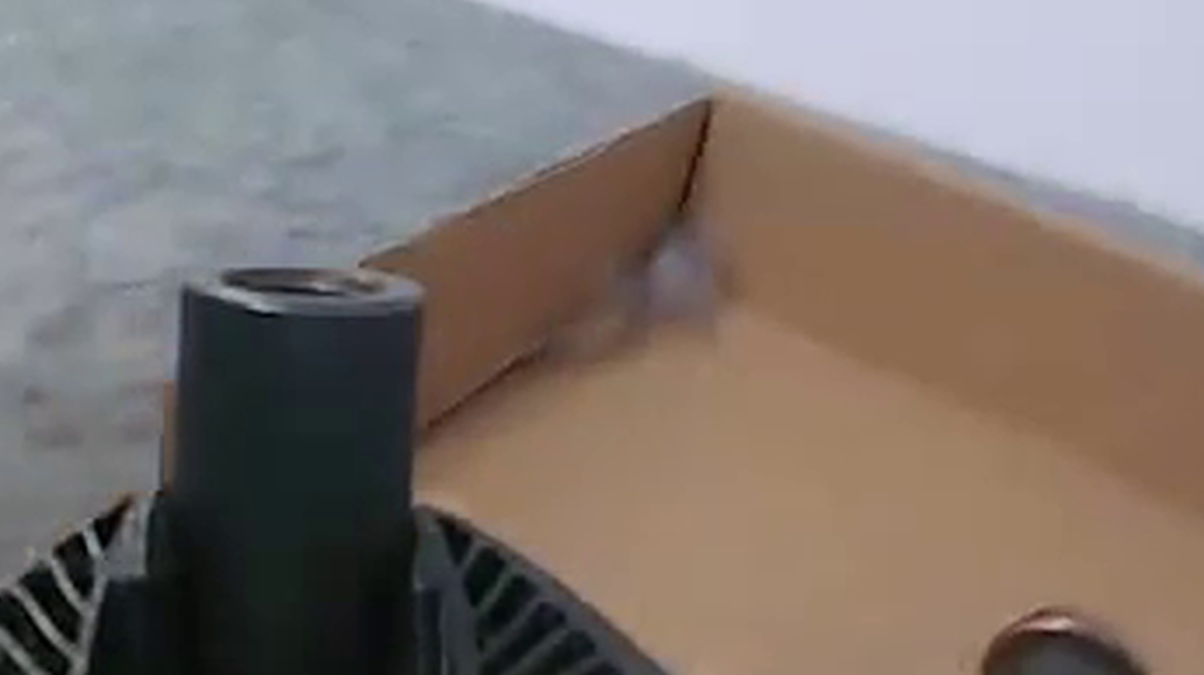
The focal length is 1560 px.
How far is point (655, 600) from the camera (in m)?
0.238
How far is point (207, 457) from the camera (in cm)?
11.7
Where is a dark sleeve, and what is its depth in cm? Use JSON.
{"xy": [294, 426], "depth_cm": 11.4}
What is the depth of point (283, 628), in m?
0.117
